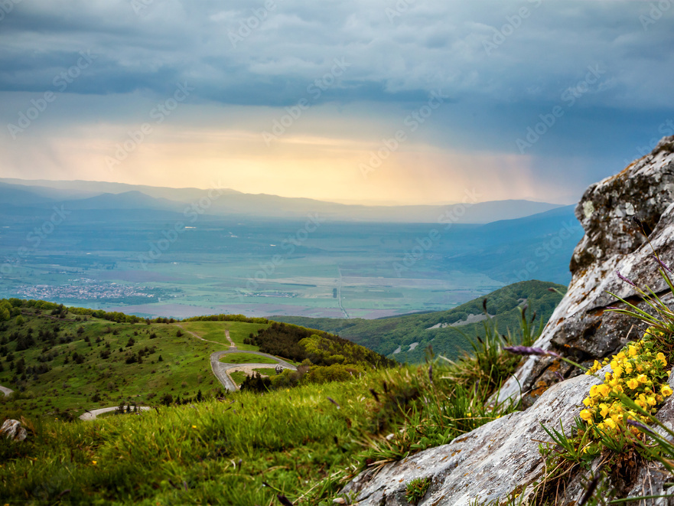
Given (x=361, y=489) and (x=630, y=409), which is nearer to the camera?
(x=630, y=409)

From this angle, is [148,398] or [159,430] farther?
[148,398]

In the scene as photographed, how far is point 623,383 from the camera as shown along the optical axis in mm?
2400

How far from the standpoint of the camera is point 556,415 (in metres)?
3.13

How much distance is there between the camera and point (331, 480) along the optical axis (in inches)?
183

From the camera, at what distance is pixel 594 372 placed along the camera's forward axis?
309cm

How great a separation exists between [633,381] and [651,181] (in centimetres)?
484

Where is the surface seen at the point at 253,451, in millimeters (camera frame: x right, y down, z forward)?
(-1190, 2846, 5645)

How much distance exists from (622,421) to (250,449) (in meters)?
4.78

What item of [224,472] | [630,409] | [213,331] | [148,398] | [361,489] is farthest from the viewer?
[213,331]

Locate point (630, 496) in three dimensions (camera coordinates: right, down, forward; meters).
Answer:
(1.55, 1.29, 2.02)

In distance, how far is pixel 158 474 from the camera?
5260 mm

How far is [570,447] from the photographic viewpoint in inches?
94.0

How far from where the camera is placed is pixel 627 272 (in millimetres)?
4708

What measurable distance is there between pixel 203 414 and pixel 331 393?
2189 mm

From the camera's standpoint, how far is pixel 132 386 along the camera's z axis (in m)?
20.0

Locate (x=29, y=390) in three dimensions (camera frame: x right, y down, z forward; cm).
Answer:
(-1545, 691, 2021)

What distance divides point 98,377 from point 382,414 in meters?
23.6

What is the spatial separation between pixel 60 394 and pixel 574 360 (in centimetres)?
2447

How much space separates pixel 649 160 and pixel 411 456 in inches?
232

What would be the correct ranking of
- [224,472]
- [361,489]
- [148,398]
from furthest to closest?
1. [148,398]
2. [224,472]
3. [361,489]

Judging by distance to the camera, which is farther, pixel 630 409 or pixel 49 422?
pixel 49 422

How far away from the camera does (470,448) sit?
12.5 feet
